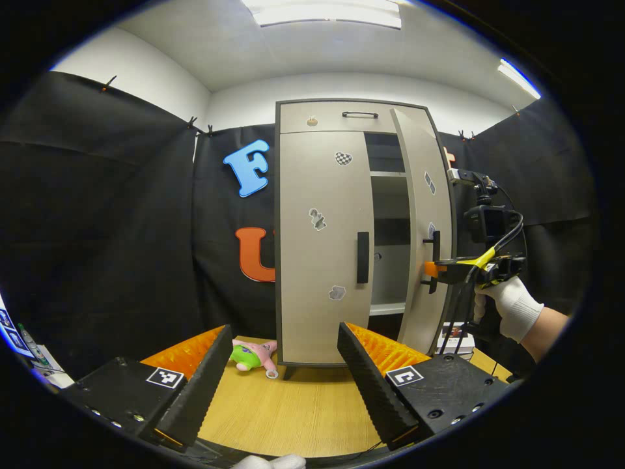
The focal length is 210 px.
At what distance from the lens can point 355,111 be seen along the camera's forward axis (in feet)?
1.750

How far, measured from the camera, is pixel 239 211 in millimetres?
1009

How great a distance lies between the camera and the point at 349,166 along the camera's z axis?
1.788 feet

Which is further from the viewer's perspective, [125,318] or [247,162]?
[247,162]

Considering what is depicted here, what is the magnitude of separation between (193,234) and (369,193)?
902 millimetres

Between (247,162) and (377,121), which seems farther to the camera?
(247,162)

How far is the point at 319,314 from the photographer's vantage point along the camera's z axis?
559 mm

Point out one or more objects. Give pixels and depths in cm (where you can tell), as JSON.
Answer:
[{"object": "lit screen", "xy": [1, 312]}, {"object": "table", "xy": [291, 410]}, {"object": "dark vertical handle", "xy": [362, 257], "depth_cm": 53.4}, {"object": "beige shoe cabinet", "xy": [323, 117], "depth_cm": 55.0}]

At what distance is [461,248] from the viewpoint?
0.806 metres

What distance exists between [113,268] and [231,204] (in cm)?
68.0

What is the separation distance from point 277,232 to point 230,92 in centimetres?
165.8

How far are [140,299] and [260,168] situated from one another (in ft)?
3.030

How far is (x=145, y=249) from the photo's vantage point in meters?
0.672

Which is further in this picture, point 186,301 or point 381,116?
point 186,301

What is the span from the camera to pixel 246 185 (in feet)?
3.313

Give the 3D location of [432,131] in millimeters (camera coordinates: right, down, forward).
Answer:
(395, -369, 508)

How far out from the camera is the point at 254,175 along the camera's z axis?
3.315ft

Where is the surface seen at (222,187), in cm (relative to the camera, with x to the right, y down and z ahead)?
(-47.1, -28.4, 100.4)
